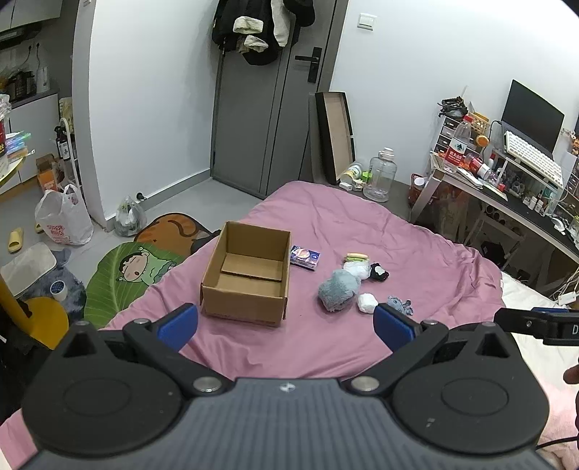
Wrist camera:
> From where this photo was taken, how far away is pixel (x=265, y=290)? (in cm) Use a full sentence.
From the viewpoint of this photo, pixel (x=265, y=290) is 58.7 cm away.
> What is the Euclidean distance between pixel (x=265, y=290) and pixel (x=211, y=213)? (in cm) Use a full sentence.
The actual distance between pixel (x=265, y=290) and pixel (x=211, y=213) is close to 115.0 cm.
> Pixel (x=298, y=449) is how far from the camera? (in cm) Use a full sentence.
Measured from the camera, pixel (x=298, y=449) is 4.0 cm away.
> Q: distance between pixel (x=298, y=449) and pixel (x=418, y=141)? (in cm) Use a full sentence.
Measured in 3D, the distance from pixel (x=298, y=449) to pixel (x=418, y=141) is 144.3 cm.
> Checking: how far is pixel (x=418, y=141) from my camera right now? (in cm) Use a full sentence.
Measured from the camera, pixel (x=418, y=141) is 119.3 cm away.
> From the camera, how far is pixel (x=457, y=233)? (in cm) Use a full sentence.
The distance from the camera to pixel (x=457, y=233) is 113.5 cm.
